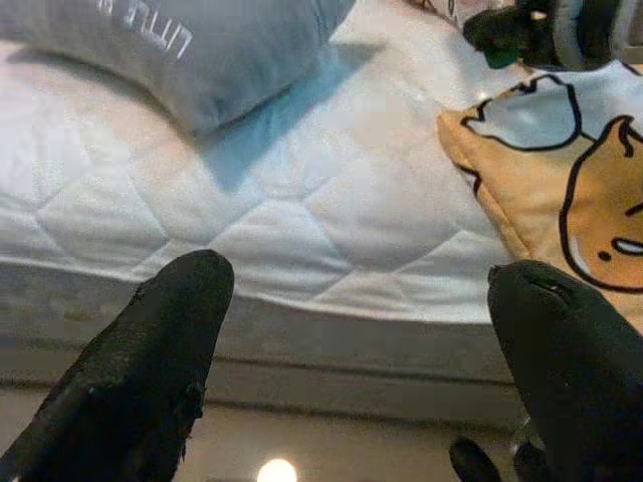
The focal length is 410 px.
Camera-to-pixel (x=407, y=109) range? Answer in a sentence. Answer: Along the camera's viewing axis, pixel (x=407, y=109) is 40.3 centimetres out.
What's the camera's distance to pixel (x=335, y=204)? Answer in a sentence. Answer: Along the camera's viewing axis, pixel (x=335, y=204) is 38.0 centimetres out.
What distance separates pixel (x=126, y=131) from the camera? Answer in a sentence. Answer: Pixel (x=126, y=131) lies at roughly 41.6 centimetres from the camera.
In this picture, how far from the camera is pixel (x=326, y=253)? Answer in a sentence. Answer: Pixel (x=326, y=253) is at a depth of 39.2 centimetres.
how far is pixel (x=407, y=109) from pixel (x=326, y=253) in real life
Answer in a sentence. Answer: Measured in 3D, the distance from pixel (x=326, y=253) to pixel (x=407, y=109) is 16.2 centimetres.
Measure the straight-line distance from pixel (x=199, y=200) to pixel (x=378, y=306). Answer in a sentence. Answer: Pixel (x=199, y=200) and pixel (x=378, y=306) are 20.1 centimetres apart.
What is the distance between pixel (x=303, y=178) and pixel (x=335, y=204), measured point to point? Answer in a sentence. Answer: As the crow flies, pixel (x=303, y=178) to pixel (x=335, y=204) is 3.9 centimetres.
